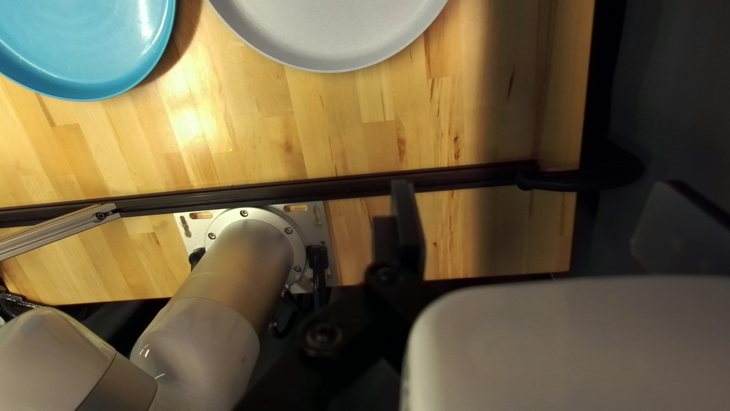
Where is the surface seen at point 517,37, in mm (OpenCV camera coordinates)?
(148, -156, 380)

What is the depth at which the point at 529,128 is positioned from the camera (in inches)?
16.43

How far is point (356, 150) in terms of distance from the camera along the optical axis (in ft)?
1.46

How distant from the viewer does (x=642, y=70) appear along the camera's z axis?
1.409 feet

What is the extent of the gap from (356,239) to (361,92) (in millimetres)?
178

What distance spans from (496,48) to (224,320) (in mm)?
349

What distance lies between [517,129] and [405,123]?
115 millimetres

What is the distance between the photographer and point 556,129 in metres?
0.41

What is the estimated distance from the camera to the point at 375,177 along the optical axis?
0.45 metres

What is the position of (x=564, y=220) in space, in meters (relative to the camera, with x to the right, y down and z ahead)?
(0.234, 0.020, 0.462)

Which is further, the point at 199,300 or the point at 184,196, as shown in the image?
the point at 184,196

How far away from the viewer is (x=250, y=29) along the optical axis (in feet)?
1.26

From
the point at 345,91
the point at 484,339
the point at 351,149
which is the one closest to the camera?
the point at 484,339

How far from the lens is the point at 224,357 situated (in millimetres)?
314

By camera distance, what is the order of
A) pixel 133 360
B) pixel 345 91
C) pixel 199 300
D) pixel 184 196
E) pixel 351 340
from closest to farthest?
1. pixel 351 340
2. pixel 133 360
3. pixel 199 300
4. pixel 345 91
5. pixel 184 196

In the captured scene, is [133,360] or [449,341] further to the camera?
[133,360]

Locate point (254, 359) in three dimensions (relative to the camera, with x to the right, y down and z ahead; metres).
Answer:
(-0.092, 0.136, 0.352)

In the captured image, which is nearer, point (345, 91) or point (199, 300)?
point (199, 300)

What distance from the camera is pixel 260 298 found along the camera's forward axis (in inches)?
15.01

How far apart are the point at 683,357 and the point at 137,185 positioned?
1.738 ft

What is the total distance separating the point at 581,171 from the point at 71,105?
1.815 feet

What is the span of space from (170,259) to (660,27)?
61.8 centimetres

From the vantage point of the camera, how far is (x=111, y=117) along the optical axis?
0.45 metres
